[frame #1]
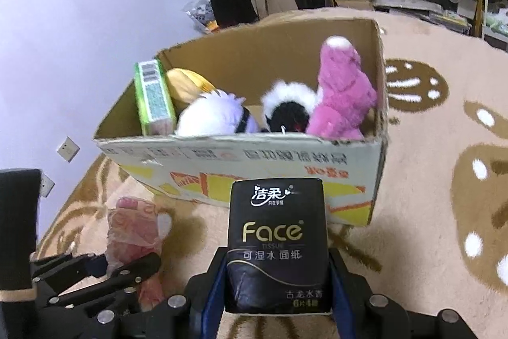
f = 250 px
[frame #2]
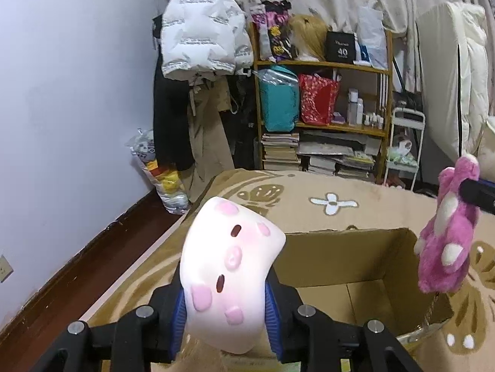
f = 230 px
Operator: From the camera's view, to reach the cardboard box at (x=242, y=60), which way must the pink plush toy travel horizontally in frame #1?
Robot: Left.
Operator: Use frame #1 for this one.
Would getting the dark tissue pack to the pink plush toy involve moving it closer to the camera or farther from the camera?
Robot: Farther.
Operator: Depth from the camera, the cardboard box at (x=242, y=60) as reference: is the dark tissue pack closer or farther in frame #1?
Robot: Closer.
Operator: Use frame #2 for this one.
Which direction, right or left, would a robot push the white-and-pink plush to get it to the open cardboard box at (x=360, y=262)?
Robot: Right.
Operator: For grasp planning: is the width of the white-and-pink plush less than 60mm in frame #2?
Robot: Yes.
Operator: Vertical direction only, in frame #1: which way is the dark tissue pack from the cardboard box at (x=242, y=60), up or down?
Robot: Down.
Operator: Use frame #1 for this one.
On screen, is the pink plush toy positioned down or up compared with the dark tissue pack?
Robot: Up.
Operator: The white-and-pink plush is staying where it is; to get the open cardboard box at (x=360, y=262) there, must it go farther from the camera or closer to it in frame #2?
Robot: Closer.
